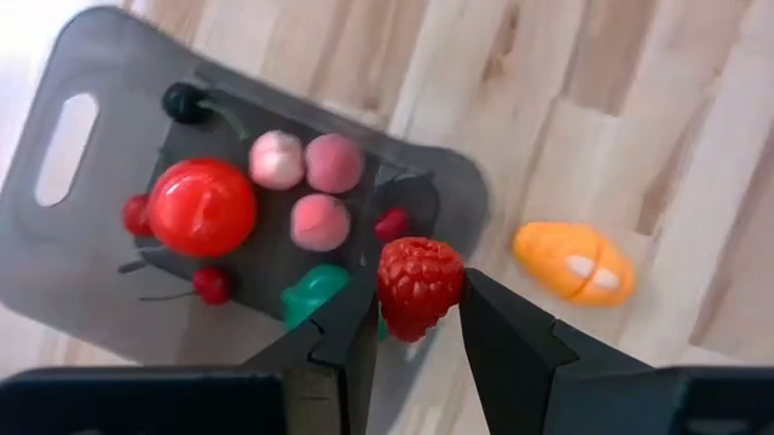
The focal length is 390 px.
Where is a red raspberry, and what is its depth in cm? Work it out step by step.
Location: (420, 284)
Endpoints: (420, 237), (420, 337)
Size in pixels = 337 - 237 = 100 px
Physical size ≈ 2.7 cm
Depth = focal length * physical size / size in pixels = 390 * 2.7 / 100 = 10.5 cm
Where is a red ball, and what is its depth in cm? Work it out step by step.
Location: (202, 206)
Endpoints: (150, 207), (256, 207)
Size in pixels = 256 - 150 = 106 px
Physical size ≈ 5.5 cm
Depth = focal length * physical size / size in pixels = 390 * 5.5 / 106 = 20.2 cm
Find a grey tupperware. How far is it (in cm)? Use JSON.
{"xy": [110, 278], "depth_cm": 25.2}
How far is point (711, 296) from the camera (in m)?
0.24
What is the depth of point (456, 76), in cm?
24.1
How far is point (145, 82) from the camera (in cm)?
24.5
